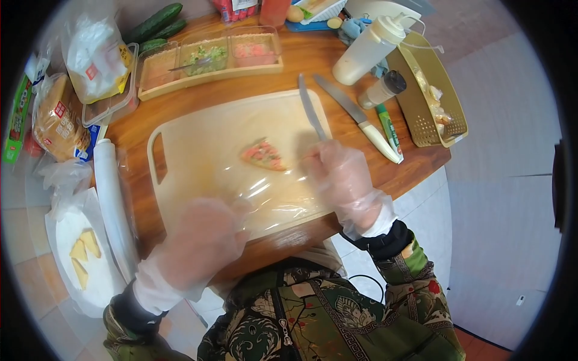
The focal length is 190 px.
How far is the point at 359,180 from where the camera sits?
23.7cm

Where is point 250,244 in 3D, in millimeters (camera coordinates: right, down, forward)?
(-56, 100, 301)

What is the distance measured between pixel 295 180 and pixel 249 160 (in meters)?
0.085

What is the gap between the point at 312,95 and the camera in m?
0.322

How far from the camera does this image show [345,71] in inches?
11.80

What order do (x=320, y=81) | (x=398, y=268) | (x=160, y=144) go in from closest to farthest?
(x=398, y=268) → (x=160, y=144) → (x=320, y=81)

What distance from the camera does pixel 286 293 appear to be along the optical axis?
0.842 feet

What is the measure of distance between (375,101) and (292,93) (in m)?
0.163

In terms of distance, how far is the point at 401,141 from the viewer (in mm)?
383

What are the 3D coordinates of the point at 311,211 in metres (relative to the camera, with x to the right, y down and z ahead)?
(0.048, 0.044, 0.319)

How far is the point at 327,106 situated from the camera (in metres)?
0.331

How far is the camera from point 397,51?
0.280m

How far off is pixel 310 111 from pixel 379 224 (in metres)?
0.228

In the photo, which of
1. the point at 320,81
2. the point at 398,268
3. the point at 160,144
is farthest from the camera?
the point at 320,81

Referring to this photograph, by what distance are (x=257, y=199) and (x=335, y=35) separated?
1.478 feet

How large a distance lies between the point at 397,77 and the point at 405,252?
293mm

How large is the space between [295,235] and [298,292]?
0.336ft

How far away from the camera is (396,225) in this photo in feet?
0.784

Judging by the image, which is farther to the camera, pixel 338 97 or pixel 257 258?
pixel 338 97

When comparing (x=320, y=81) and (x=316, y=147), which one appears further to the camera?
(x=320, y=81)

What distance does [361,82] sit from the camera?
344 mm

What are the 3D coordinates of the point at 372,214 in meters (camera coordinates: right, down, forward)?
(0.120, 0.039, 0.231)

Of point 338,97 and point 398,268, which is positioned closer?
point 398,268
